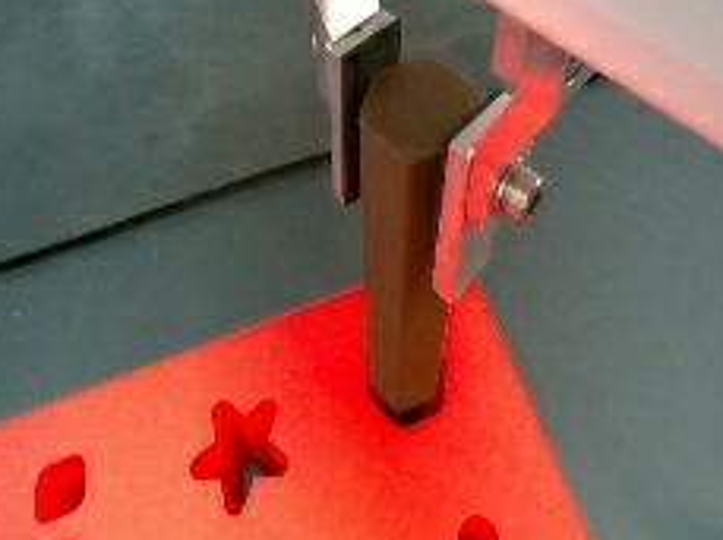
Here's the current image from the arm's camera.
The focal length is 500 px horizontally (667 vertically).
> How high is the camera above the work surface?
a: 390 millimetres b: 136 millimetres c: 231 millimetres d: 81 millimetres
c
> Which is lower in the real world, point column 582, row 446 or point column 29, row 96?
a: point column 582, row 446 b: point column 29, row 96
a
